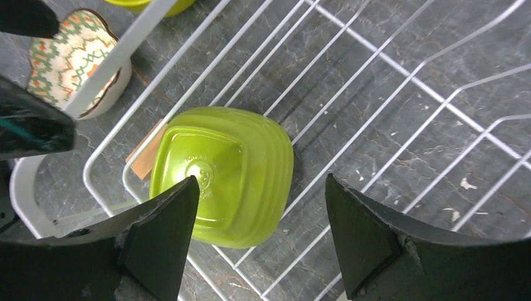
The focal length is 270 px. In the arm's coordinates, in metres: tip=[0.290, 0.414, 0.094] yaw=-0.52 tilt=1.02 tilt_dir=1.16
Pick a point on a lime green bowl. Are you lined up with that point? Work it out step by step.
Lime green bowl: at (225, 145)
Spot straight below the gripper: (266, 182)
Gap right in the image: about -0.023 m
Gap up in the image: about 0.022 m
Image right, in the arm's axes = (cos(yaw), sin(yaw)) = (cos(-0.52), sin(-0.52)) = (0.868, -0.497)
Image up, in the arm's axes = (-sin(yaw), cos(yaw)) = (0.497, 0.868)
Move = gap right * image right + gap up * image up = -0.023 * (0.868, -0.497) + 0.022 * (0.497, 0.868) = (-0.009, 0.031) m
New position = tip + move = (0.290, 0.414) + (-0.009, 0.031) = (0.281, 0.445) m
Distance to move = sqrt((-0.009)^2 + 0.031^2) = 0.032 m
Lined up (within 0.02 m)? 0.032 >= 0.02, so no
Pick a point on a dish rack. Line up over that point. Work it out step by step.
Dish rack: at (408, 155)
Spot straight below the gripper: (266, 182)
Gap right in the image: about 0.103 m
Gap up in the image: about 0.022 m
Image right, in the arm's axes = (cos(yaw), sin(yaw)) = (cos(-0.52), sin(-0.52)) = (0.868, -0.497)
Image up, in the arm's axes = (-sin(yaw), cos(yaw)) = (0.497, 0.868)
Move = gap right * image right + gap up * image up = 0.103 * (0.868, -0.497) + 0.022 * (0.497, 0.868) = (0.100, -0.032) m
New position = tip + move = (0.290, 0.414) + (0.100, -0.032) = (0.390, 0.382) m
Distance to move = sqrt(0.100^2 + (-0.032)^2) = 0.105 m
Already lined up (within 0.02 m)? 0.105 >= 0.02, so no
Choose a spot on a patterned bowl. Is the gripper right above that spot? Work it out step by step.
Patterned bowl: at (67, 56)
Spot straight below the gripper: (266, 182)
Gap right in the image: about -0.206 m
Gap up in the image: about 0.123 m
Image right, in the arm's axes = (cos(yaw), sin(yaw)) = (cos(-0.52), sin(-0.52)) = (0.868, -0.497)
Image up, in the arm's axes = (-sin(yaw), cos(yaw)) = (0.497, 0.868)
Move = gap right * image right + gap up * image up = -0.206 * (0.868, -0.497) + 0.123 * (0.497, 0.868) = (-0.118, 0.209) m
New position = tip + move = (0.290, 0.414) + (-0.118, 0.209) = (0.172, 0.623) m
Distance to move = sqrt((-0.118)^2 + 0.209^2) = 0.240 m
Lined up (within 0.02 m)? 0.240 >= 0.02, so no
